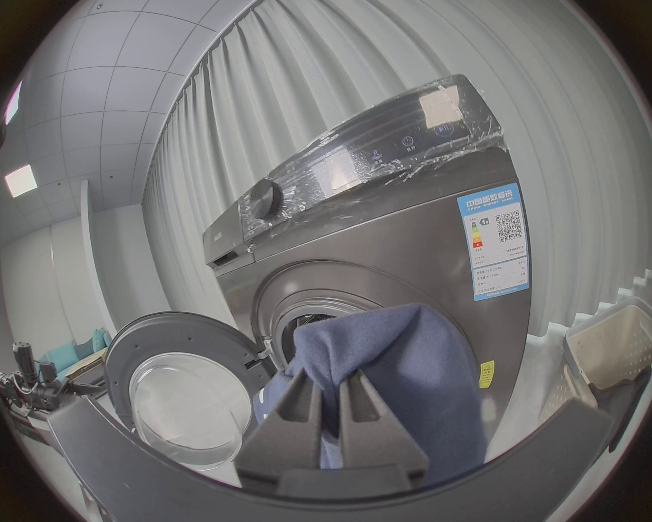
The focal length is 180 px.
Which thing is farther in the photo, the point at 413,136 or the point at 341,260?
the point at 341,260

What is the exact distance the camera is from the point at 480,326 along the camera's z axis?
154mm

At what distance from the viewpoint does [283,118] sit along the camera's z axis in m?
0.78

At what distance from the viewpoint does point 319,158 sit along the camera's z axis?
0.20m

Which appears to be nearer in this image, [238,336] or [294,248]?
[294,248]

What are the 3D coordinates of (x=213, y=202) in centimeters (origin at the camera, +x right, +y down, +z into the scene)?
(-82.0, -42.3, 110.6)

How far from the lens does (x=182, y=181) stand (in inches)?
52.91

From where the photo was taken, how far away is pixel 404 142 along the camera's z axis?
5.57 inches

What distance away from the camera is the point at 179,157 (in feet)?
4.29

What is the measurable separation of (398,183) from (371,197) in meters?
0.03

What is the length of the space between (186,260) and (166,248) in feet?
3.21

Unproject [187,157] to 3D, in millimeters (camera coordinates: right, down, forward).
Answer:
(-1278, -950, 1213)

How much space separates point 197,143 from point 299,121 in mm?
1075

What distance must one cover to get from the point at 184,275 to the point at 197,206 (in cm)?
113.8

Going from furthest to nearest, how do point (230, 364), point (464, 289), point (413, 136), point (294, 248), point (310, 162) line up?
point (230, 364) → point (294, 248) → point (310, 162) → point (464, 289) → point (413, 136)

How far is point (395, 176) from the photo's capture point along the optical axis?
15.4 cm

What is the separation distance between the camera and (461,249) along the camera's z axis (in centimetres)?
14.9

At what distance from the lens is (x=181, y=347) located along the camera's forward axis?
0.28m

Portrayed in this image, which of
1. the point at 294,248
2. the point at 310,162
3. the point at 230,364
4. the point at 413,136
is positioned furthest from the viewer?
the point at 230,364

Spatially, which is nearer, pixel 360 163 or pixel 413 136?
pixel 413 136

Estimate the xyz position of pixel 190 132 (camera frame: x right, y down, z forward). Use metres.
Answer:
(-1.248, -1.170, 1.134)

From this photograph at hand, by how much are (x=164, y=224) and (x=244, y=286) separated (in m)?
2.67
